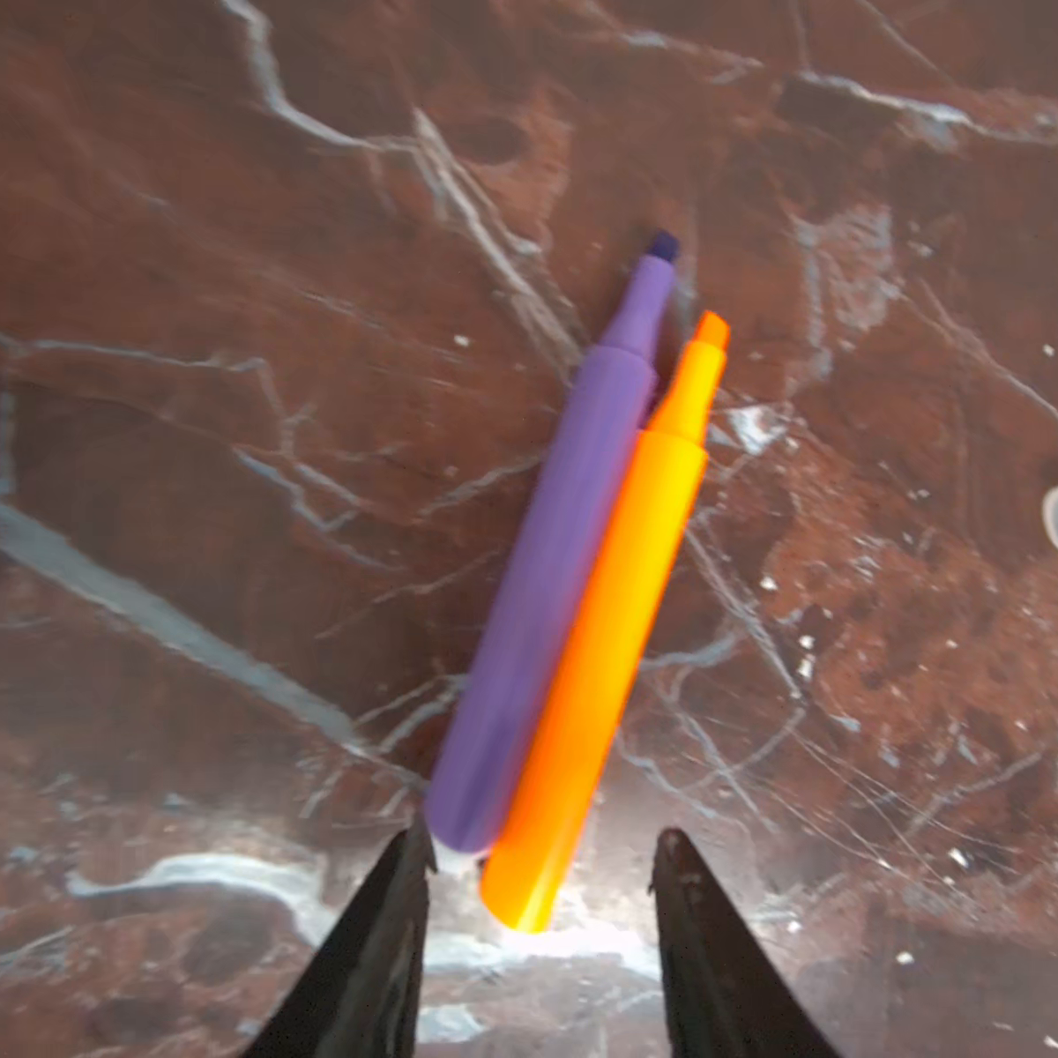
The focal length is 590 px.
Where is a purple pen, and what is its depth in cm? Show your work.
Position in the image: (553, 556)
Opposite edges: (450, 848), (664, 233)
Size in pixels = sqrt((664 - 450)^2 + (848 - 233)^2) = 651 px
True size: about 12.1 cm
Distance from the camera = focal length * true size / size in pixels = 590 * 12.1 / 651 = 11.0 cm
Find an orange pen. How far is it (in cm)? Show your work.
Position in the image: (529, 861)
Opposite edges: (507, 924), (722, 320)
Size in pixels = sqrt((722 - 507)^2 + (924 - 320)^2) = 641 px
True size: about 11.9 cm
Distance from the camera = focal length * true size / size in pixels = 590 * 11.9 / 641 = 11.0 cm
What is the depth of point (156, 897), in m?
0.12
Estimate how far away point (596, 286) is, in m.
0.12
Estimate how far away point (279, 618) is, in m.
0.12
